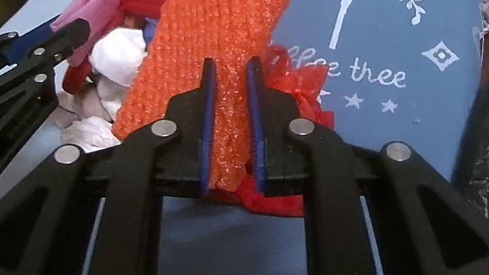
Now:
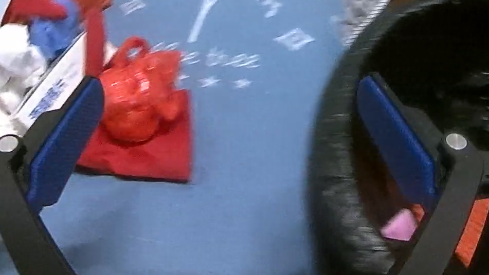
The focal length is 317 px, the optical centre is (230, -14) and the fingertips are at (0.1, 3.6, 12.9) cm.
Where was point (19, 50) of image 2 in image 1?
[133, 63]
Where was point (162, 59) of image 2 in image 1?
[308, 76]
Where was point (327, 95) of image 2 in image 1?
[475, 130]
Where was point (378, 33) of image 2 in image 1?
out of view
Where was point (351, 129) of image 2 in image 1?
out of view
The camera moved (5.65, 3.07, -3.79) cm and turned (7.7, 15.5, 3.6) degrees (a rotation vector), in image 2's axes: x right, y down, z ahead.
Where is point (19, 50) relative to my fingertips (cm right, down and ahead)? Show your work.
Match in image 1: (133, 63)
Lens distortion: too large to triangulate
Estimated depth: about 20.2 cm
Right of the camera: about -16.4 cm
Down from the camera: about 5.0 cm
From the fingertips = (right, down, depth) - fingertips = (-16.4, 5.0, 20.2) - (0.1, 3.6, 12.9) = (-16.5, 1.4, 7.3) cm
Would closing now pinch that exact spot? no
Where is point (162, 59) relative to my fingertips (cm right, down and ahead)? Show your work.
Match in image 1: (308, 76)
Lens distortion: too large to triangulate
Estimated depth: about 23.9 cm
Right of the camera: about -5.3 cm
Down from the camera: about 5.7 cm
From the fingertips = (right, down, depth) - fingertips = (-5.3, 5.7, 23.9) - (0.1, 3.6, 12.9) = (-5.4, 2.1, 11.0) cm
Would closing now pinch that exact spot? no
